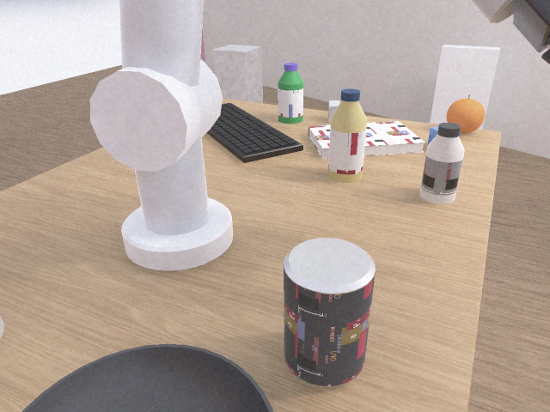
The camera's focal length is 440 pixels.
Q: How long would a straight line from the bottle seen at x=347, y=139 to the can seen at x=326, y=310 be? A rough figure will do.
A: About 42 centimeters
Q: Could you check if the bottle seen at x=347, y=139 is closer to the camera than 50 centimeters?
A: No
Q: please estimate depth for the can seen at x=326, y=310
A rough figure will do.
A: About 33 centimeters
